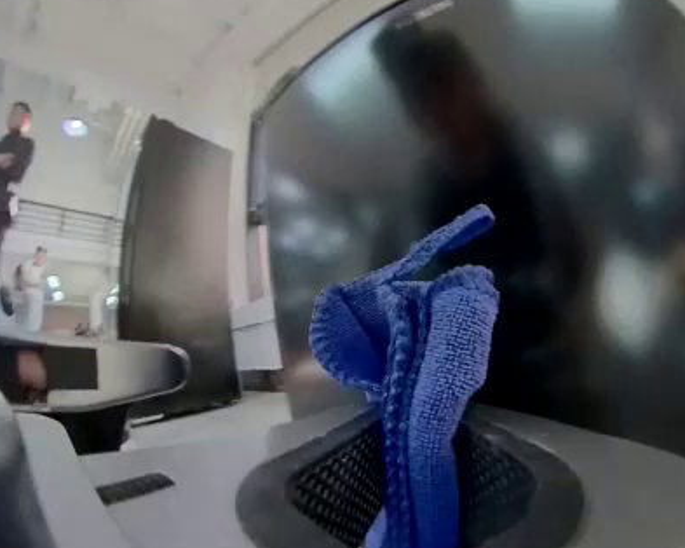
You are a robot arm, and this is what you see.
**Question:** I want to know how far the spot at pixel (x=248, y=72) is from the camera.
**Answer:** About 2022 mm.

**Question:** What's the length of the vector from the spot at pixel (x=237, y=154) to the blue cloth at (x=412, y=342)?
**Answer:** That's roughly 2129 mm.

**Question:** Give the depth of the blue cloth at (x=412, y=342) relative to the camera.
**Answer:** Roughly 78 mm.

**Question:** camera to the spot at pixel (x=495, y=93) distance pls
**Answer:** Roughly 115 mm from the viewpoint.

